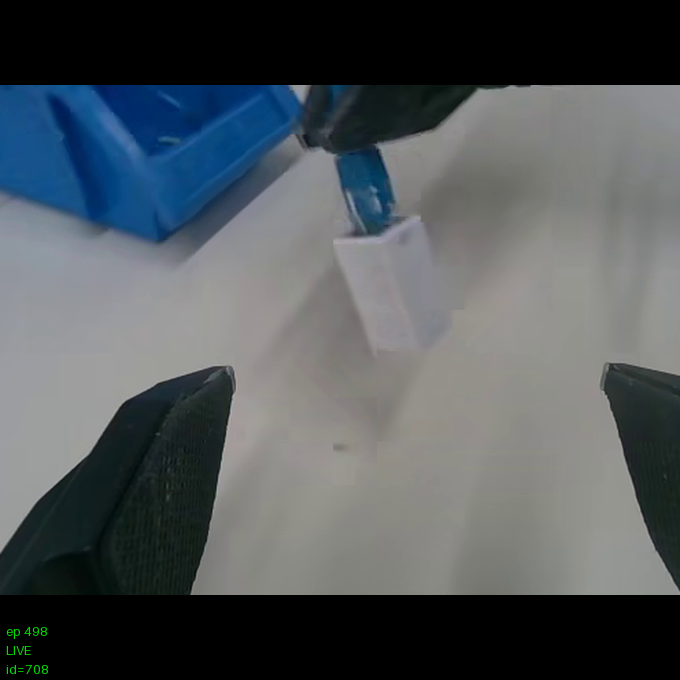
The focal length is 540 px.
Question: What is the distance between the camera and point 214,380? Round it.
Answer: roughly 10 cm

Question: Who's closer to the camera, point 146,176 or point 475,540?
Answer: point 475,540

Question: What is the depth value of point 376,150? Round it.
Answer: roughly 14 cm

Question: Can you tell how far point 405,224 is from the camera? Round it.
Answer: roughly 15 cm

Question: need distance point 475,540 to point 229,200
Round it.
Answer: roughly 22 cm

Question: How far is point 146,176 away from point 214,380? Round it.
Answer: roughly 16 cm

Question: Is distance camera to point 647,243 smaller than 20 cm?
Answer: no

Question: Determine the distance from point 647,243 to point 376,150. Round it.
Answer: roughly 20 cm

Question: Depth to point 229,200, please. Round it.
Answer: roughly 30 cm

